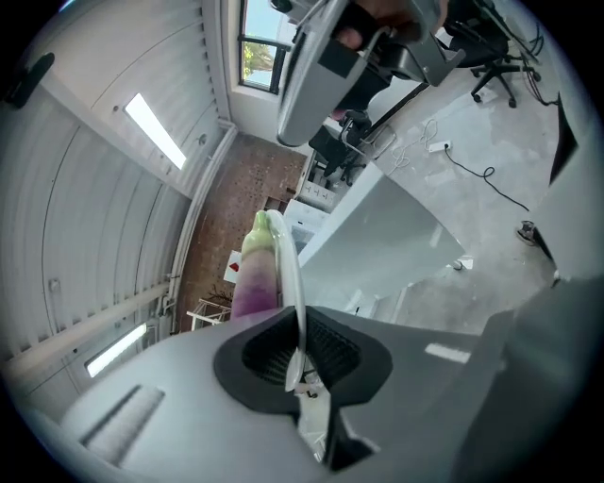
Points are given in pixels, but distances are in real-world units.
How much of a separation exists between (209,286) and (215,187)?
6.933 feet

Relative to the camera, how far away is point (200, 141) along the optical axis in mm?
1613

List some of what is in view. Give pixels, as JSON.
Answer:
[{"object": "eggplant", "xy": [250, 274]}]

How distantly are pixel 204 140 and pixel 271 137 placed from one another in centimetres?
168.6

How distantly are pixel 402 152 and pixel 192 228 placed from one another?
363.1 cm

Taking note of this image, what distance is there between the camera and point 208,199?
2.644 m

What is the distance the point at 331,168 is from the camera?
225.3 cm

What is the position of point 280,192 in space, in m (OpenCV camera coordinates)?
(-0.453, -1.073, 3.078)

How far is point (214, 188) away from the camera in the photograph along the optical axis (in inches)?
105.54

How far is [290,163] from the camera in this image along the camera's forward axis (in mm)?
3133

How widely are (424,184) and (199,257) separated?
372.0 centimetres

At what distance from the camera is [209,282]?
2635 millimetres

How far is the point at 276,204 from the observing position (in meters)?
2.983

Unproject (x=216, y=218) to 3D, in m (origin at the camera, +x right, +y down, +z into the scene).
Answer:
(-1.762, -0.470, 2.711)

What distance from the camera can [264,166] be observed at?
2.981 metres

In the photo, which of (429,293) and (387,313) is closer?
(387,313)

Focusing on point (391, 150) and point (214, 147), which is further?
point (214, 147)
